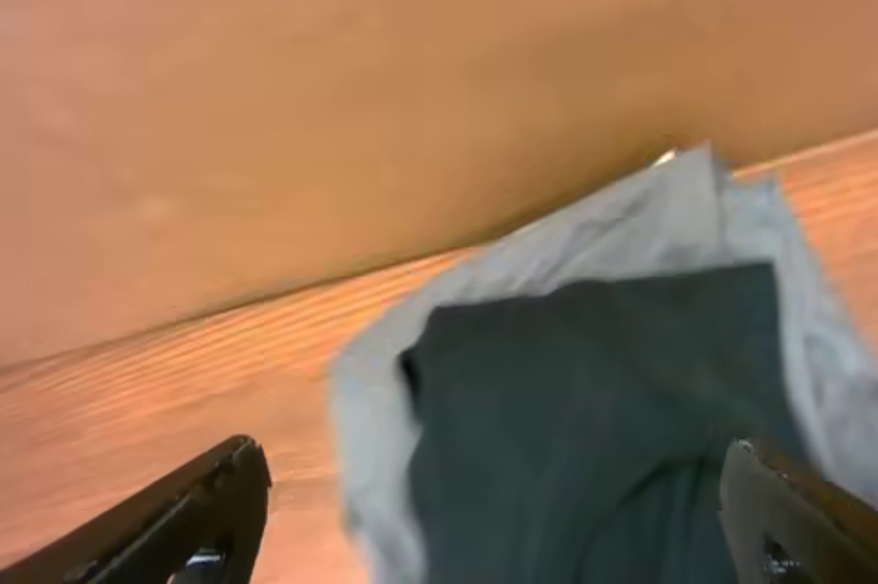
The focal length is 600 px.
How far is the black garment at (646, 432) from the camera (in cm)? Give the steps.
Physical size ≈ 18.8 cm
Endpoints: (413, 456), (792, 418)
Size in the image = √((792 - 413)² + (456 - 418)²) = 381 px
Distance = focal length · physical size / size in the image = 600 · 18.8 / 381 = 29.6 cm
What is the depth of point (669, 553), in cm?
25.2
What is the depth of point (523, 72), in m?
0.352
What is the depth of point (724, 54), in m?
0.368
